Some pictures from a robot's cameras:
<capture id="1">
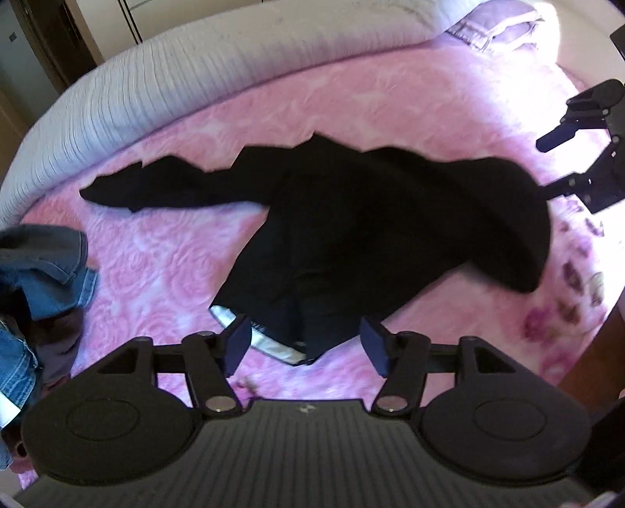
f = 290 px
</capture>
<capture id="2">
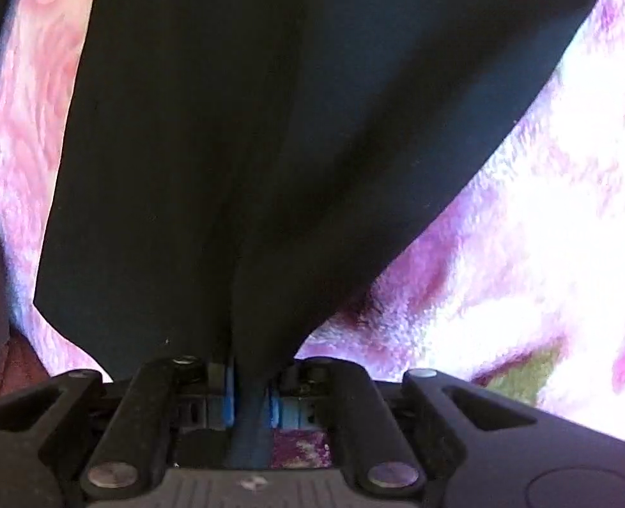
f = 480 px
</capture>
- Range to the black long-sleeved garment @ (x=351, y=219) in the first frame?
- Somewhere near 340 millimetres.
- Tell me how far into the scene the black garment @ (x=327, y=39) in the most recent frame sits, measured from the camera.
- 120 millimetres from the camera.
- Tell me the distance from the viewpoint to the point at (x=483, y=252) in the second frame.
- Looks like 117 millimetres.
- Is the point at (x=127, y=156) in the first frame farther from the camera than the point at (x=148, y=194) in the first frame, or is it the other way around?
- The point at (x=127, y=156) in the first frame is the more distant one.
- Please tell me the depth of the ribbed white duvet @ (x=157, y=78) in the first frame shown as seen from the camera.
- Estimated at 462 millimetres.
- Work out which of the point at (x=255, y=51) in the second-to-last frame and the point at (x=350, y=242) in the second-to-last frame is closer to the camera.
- It's the point at (x=350, y=242) in the second-to-last frame.
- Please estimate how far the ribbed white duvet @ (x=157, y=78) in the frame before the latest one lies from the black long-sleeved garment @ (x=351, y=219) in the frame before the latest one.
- It's about 512 millimetres.
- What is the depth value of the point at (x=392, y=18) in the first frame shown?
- 550 millimetres, roughly.
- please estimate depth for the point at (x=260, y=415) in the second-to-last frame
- It's about 58 millimetres away.
